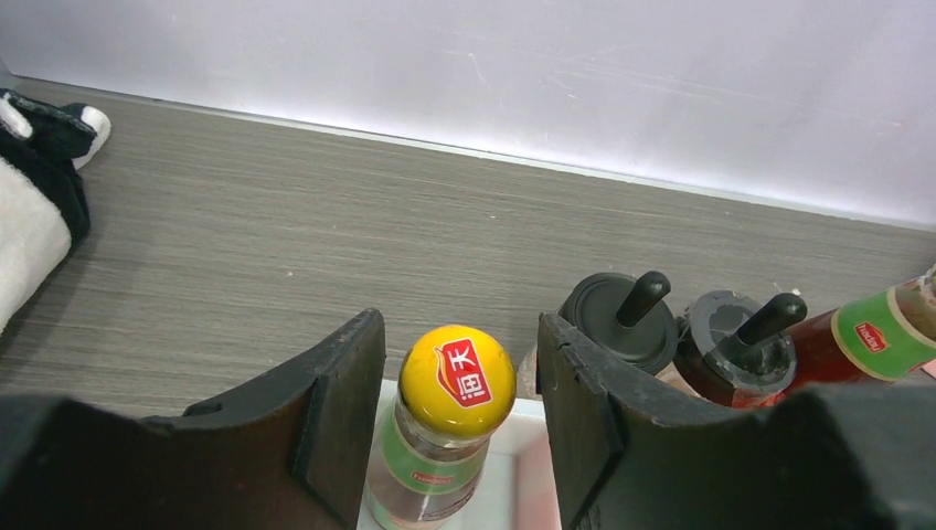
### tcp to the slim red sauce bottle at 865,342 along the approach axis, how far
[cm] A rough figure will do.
4

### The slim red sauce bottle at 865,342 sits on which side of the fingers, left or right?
right

